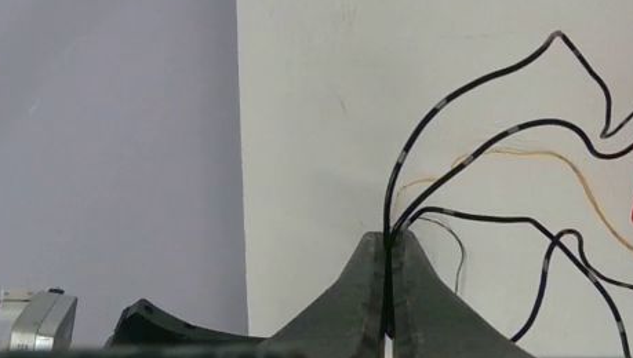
Question: Could you estimate how far the spot at column 33, row 58 is from the camera in centimeters? Just the number.
Answer: 78

Question: Could you estimate how far the spot at column 585, row 276 is from the camera in centimeters? Just the number.
Answer: 37

Question: Could you estimate how far the spot at column 617, row 48 is from the camera in centimeters? Just the number.
Answer: 33

Question: Could you estimate how far the spot at column 298, row 306 is from the camera in centimeters? Just the number.
Answer: 72

Question: Could you estimate how far the spot at column 178, row 192 is from the camera in centimeters? Just the number.
Answer: 89

Question: Could you estimate how far the spot at column 559, row 185 is from the camera in centimeters? Just the number.
Answer: 38

Question: Can you tell how far the spot at column 104, row 236 is from the camera in centimeters? Just the number.
Answer: 85

